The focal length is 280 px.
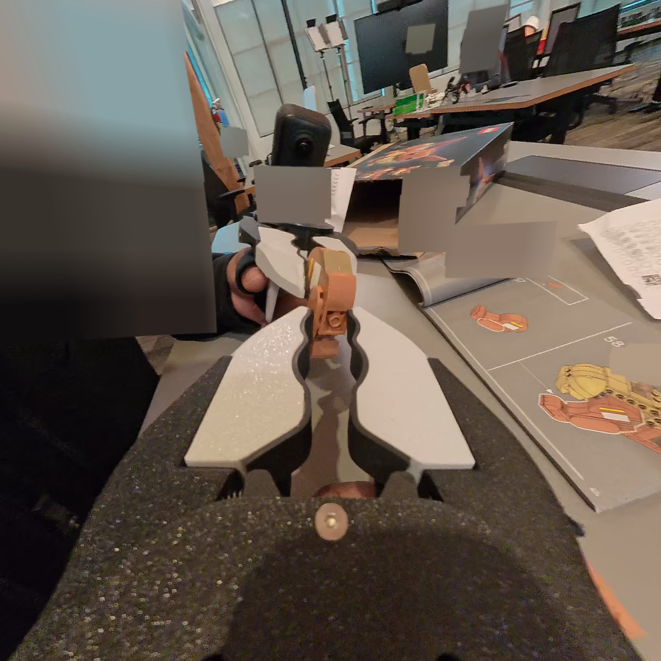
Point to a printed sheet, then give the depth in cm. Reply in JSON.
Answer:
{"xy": [626, 257], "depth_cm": 25.5}

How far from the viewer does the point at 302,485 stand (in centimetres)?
18.7

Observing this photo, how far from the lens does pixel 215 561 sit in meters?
0.04

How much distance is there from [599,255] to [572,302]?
91 millimetres

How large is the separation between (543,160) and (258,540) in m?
0.72

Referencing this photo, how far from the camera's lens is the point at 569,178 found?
0.43m

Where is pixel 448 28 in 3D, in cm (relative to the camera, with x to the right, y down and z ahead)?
(196.3, -502.3, 461.6)

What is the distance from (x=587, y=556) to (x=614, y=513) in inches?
1.05

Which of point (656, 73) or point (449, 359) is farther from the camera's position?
point (656, 73)

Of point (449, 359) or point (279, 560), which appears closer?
point (279, 560)

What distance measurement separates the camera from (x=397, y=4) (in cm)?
445.2

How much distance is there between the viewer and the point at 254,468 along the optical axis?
0.06 meters

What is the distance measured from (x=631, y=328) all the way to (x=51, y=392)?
423 mm

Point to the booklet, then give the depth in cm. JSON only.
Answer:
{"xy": [536, 357], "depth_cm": 21.0}

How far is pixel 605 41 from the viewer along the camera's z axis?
2.03m

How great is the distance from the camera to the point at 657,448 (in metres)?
0.15

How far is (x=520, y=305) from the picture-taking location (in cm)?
25.3

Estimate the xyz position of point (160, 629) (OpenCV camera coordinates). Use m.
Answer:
(-0.023, 0.041, 0.038)

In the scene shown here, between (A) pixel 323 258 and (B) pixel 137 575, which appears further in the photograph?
(A) pixel 323 258

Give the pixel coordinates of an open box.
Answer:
(429,161)
